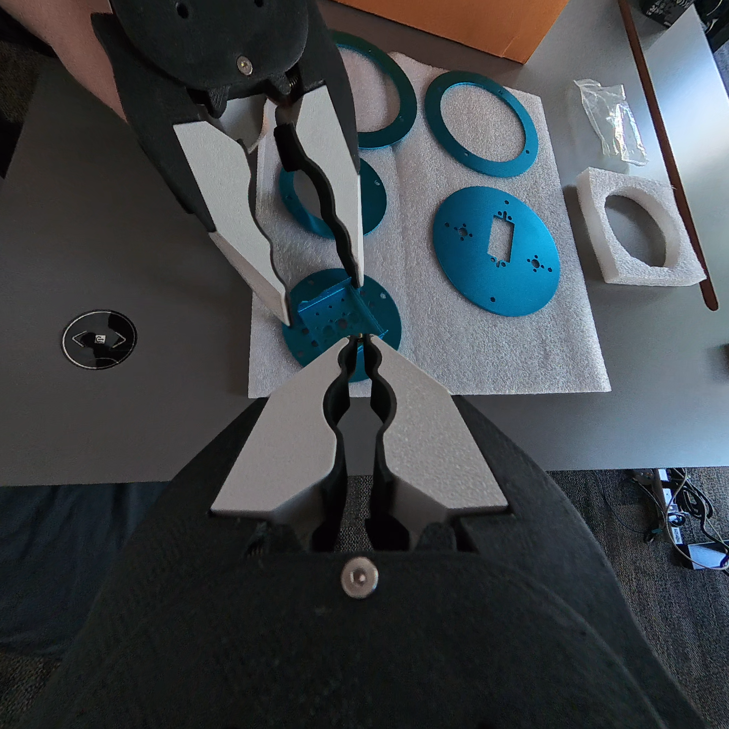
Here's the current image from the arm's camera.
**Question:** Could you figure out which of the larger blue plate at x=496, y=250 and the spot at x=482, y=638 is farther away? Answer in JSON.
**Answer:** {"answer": "larger blue plate at x=496, y=250"}

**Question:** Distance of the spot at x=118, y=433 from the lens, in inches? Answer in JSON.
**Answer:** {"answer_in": 6.4}

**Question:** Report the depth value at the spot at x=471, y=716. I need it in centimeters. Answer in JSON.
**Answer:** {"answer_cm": 3.8}

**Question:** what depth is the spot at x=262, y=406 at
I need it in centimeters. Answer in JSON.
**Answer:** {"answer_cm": 9.2}

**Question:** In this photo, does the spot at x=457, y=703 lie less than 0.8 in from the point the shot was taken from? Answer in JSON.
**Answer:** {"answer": false}

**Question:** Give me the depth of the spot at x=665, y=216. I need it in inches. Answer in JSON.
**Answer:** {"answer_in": 12.5}

